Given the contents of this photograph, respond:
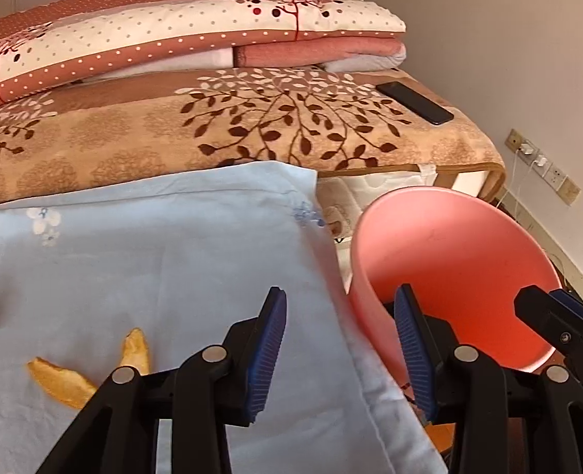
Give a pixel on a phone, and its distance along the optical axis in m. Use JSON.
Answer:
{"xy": [416, 103], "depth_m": 0.509}

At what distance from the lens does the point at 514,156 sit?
1.105 m

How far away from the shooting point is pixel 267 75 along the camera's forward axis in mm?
525

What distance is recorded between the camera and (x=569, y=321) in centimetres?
9.5

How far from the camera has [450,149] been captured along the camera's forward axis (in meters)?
0.471

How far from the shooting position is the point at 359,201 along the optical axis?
495mm

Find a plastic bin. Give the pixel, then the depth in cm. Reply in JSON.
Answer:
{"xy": [447, 280], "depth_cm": 38.0}

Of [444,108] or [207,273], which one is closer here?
[207,273]

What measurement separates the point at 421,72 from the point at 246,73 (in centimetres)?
148.7

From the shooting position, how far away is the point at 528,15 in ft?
2.657

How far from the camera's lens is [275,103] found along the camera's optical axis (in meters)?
0.443

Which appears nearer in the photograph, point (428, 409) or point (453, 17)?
point (428, 409)

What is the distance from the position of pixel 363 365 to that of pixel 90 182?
0.354m

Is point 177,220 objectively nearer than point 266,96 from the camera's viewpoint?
Yes

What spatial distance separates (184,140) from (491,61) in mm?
1433

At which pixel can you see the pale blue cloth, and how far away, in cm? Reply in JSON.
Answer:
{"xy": [174, 264], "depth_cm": 26.1}

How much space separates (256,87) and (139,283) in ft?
1.171

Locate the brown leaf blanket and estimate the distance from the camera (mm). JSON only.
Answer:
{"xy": [236, 130], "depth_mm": 393}

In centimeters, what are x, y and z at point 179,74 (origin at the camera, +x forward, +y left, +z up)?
(48.6, 20.8, 27.8)

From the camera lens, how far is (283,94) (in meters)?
0.461

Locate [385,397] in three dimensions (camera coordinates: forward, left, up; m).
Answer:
(0.189, -0.060, -0.110)
